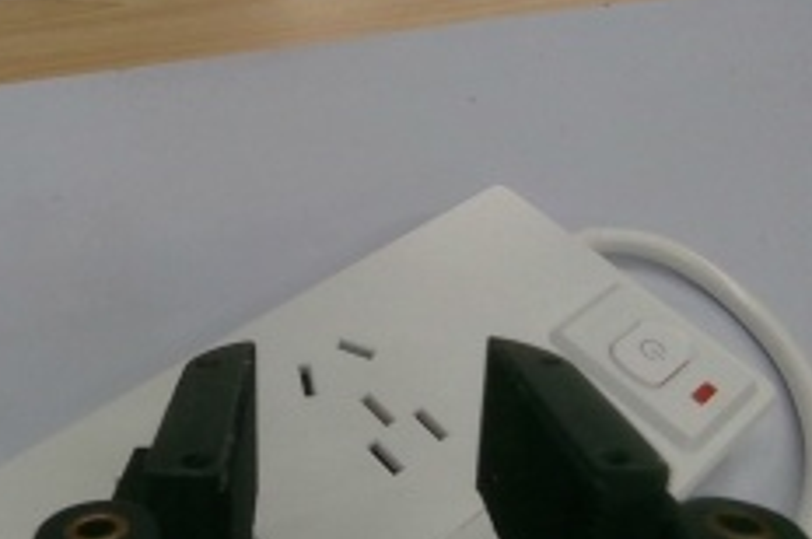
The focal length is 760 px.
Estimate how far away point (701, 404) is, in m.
0.16
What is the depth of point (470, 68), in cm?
27.8
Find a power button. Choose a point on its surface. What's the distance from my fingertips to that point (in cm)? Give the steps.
Where the fingertips would meet: pixel (359, 411), depth ≈ 11.4 cm
Power button: pixel (652, 351), depth ≈ 16.7 cm
Ahead = object depth - fingertip depth = 16.7 - 11.4 = 5.3 cm
Right of the fingertips ≈ 6.9 cm
Down from the fingertips ≈ -1.0 cm
Straight-line distance = √(ahead² + right² + down²) = √(5.3² + 6.9² + (-1.0)²) = 8.8 cm
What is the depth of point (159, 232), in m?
0.22
